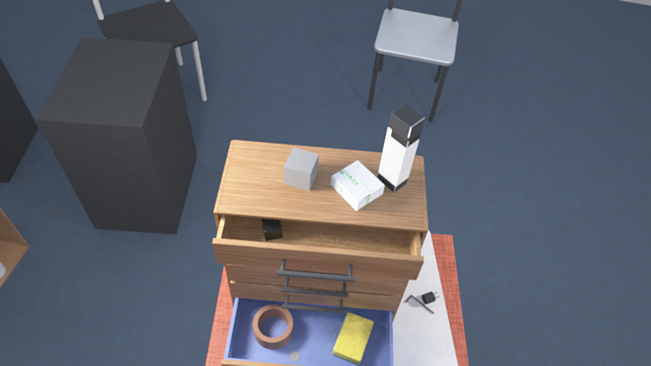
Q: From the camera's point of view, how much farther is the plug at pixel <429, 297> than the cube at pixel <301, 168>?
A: roughly 0.36 meters
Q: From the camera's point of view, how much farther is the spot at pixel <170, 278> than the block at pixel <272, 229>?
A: roughly 1.36 meters
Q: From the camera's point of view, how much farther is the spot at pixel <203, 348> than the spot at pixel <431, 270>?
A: roughly 0.75 meters
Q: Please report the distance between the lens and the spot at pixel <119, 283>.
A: roughly 2.37 meters
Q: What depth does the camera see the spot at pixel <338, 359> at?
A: roughly 1.28 meters
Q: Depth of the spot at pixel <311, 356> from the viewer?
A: roughly 1.28 meters
